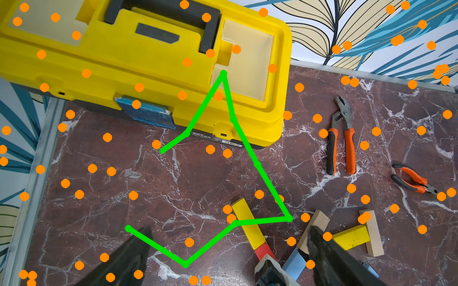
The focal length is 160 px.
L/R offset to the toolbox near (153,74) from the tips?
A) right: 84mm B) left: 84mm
B
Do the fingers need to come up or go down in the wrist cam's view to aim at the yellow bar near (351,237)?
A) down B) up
A
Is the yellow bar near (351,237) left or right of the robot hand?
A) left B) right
B
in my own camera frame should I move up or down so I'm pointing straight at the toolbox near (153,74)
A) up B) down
A
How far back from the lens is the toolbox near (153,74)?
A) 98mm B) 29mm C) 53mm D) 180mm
D
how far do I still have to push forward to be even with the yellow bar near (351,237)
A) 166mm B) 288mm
A
